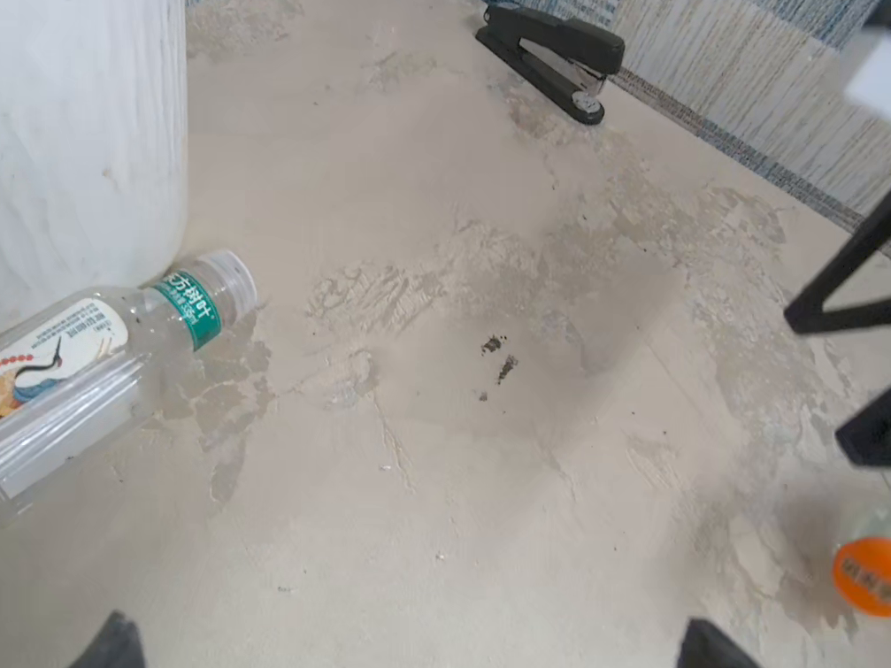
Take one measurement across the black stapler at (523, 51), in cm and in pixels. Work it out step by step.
Actual size: about 14.1 cm
Edge pixels: (475, 34), (605, 80)
Size in the image = sqrt((605 - 475)^2 + (80 - 34)^2) = 138 px
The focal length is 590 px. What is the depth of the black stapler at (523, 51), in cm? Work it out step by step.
Distance from the camera = focal length * actual size / size in the image = 590 * 14.1 / 138 = 60.3 cm
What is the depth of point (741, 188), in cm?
55.9
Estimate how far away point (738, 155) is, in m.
0.625
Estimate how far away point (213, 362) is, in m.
0.347
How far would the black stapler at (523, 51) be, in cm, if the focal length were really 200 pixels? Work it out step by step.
Distance from the camera = focal length * actual size / size in the image = 200 * 14.1 / 138 = 20.4 cm
